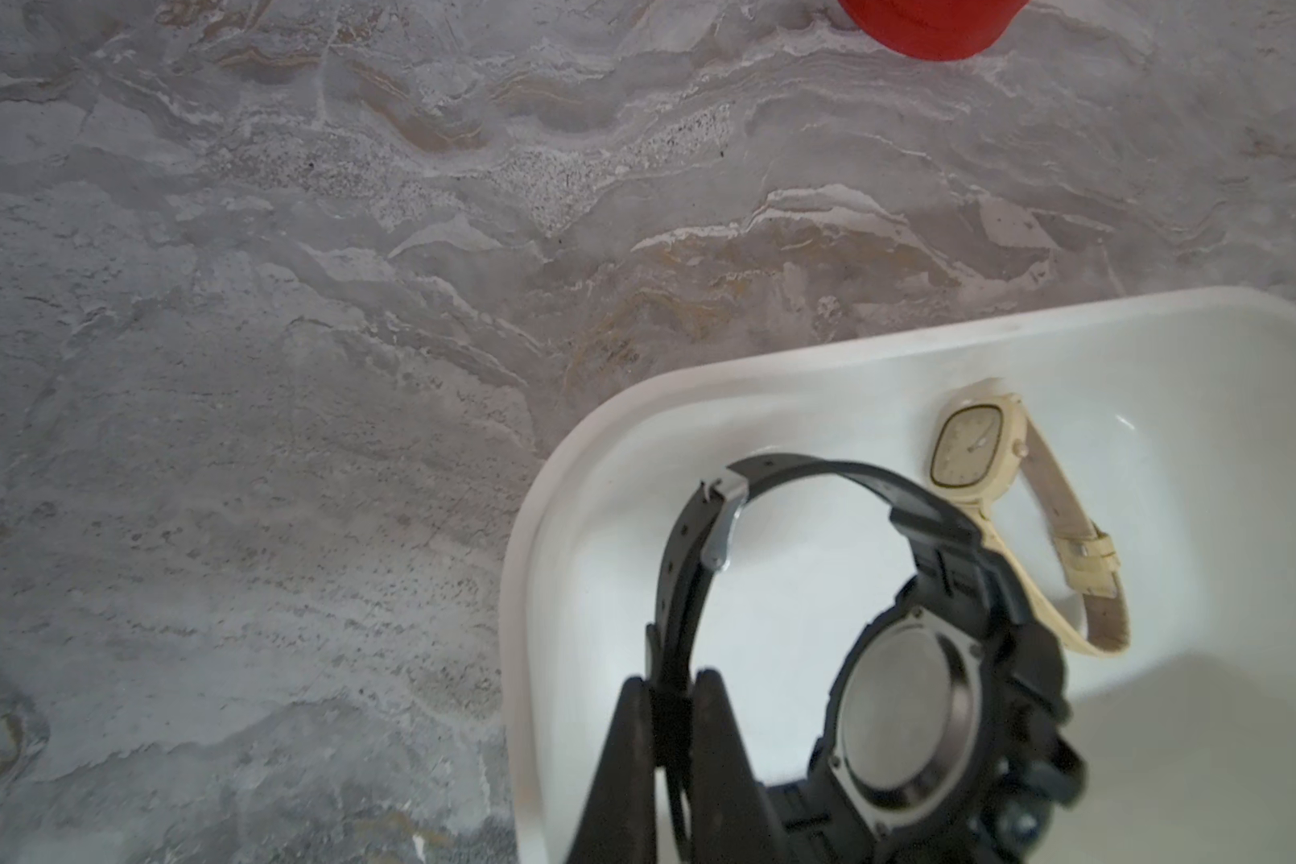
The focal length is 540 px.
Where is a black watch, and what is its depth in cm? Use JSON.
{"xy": [944, 768], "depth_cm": 8.9}
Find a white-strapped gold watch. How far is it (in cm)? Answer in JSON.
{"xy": [992, 446], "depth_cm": 17.1}
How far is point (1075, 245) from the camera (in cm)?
21.8
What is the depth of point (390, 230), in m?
0.188
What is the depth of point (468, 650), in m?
0.169
